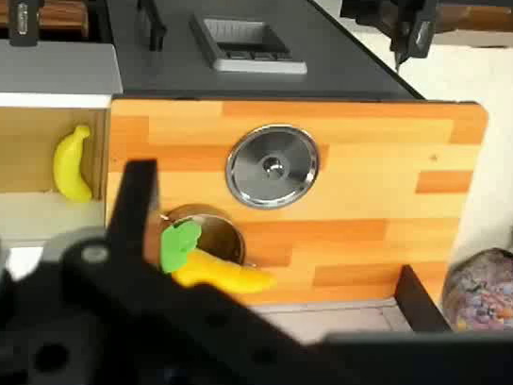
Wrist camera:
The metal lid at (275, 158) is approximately 9.7 centimeters in width.
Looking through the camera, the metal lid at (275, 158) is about 71.0 centimeters away.
